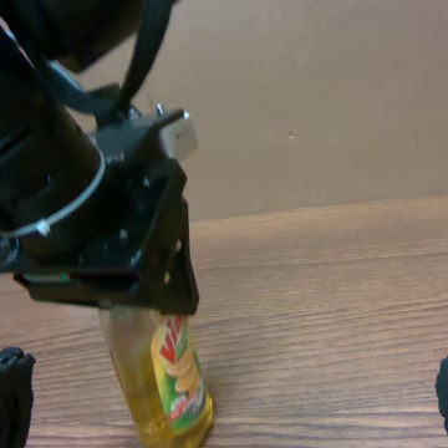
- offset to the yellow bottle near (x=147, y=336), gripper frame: 2.3 inches left, then 3.4 inches down, then 4.5 inches forward
